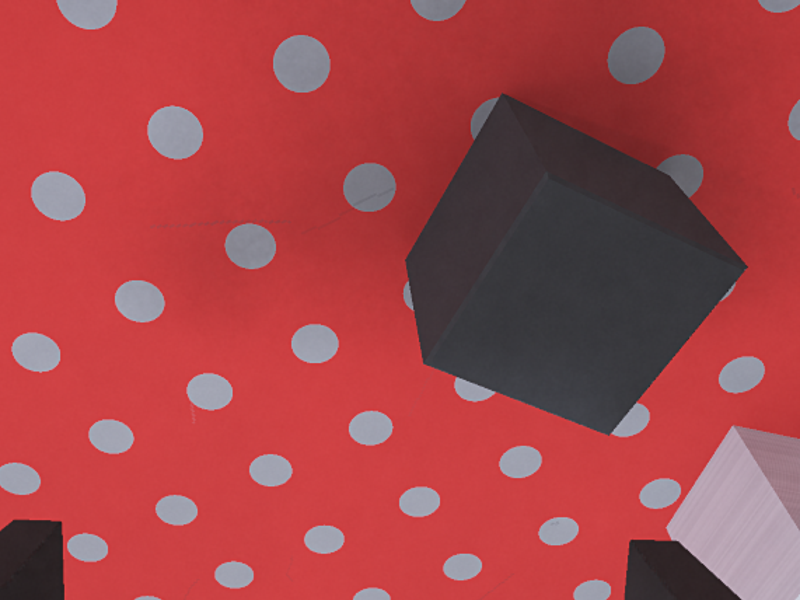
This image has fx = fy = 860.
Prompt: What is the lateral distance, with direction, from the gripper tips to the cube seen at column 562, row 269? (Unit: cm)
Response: Roughly 4.6 cm to the right for the cube seen at column 562, row 269.

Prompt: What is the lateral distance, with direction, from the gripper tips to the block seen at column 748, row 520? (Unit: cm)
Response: Roughly 12.0 cm to the right for the block seen at column 748, row 520.

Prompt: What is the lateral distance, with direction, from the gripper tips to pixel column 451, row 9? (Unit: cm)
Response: Roughly 2.4 cm to the right for pixel column 451, row 9.

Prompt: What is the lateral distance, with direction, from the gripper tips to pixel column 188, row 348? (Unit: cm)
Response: Roughly 4.7 cm to the left for pixel column 188, row 348.

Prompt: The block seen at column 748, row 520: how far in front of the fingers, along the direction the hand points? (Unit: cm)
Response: Estimated 10.9 cm.

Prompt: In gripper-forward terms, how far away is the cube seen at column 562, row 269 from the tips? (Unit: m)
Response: That'd be 0.045 m.

